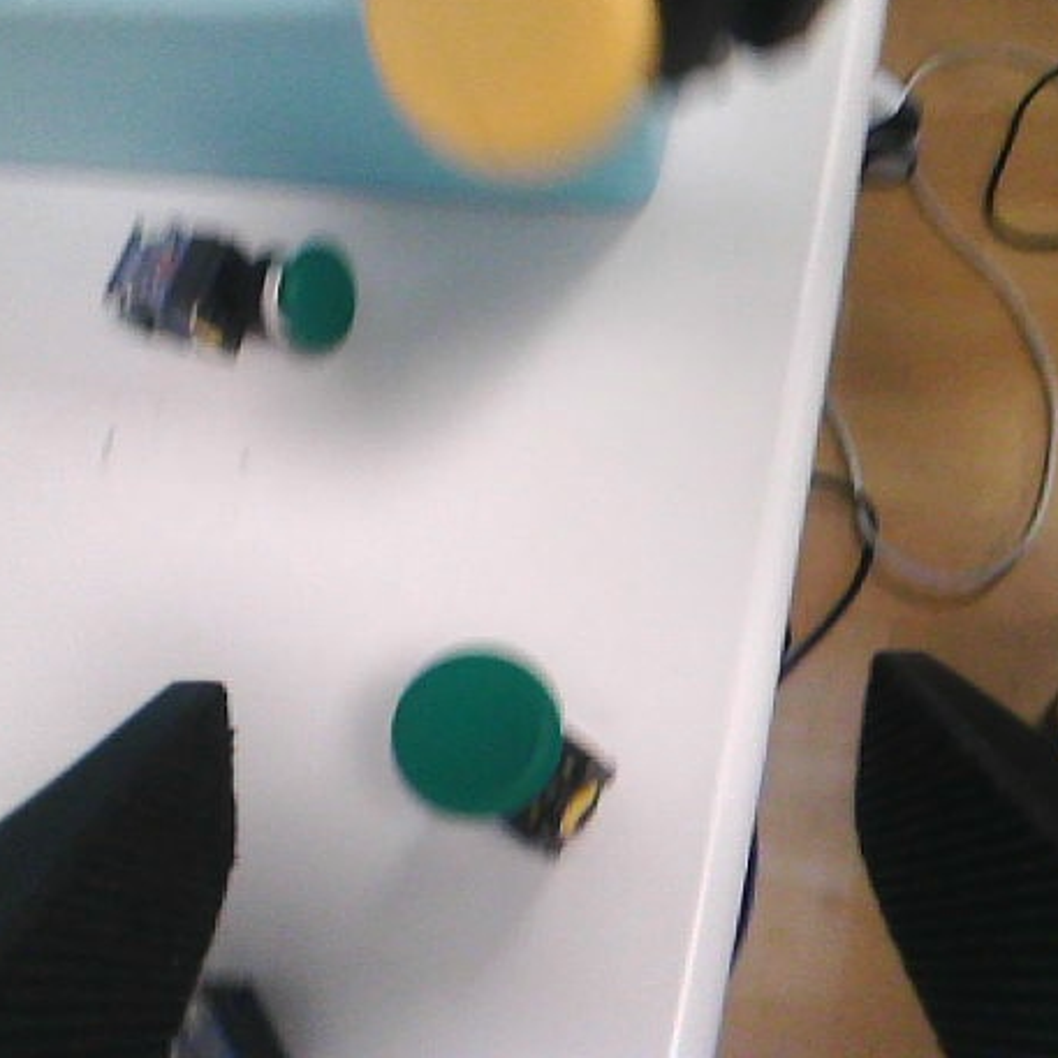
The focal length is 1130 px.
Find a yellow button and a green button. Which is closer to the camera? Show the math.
Yellow button: pixel (517, 52), depth: about 13.4 cm
Green button: pixel (478, 723), depth: about 24.4 cm
Depths: 13.4 < 24.4
Closer to the camera: yellow button
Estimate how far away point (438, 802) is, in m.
0.239
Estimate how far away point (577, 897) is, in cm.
29.9
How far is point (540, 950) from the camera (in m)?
0.295
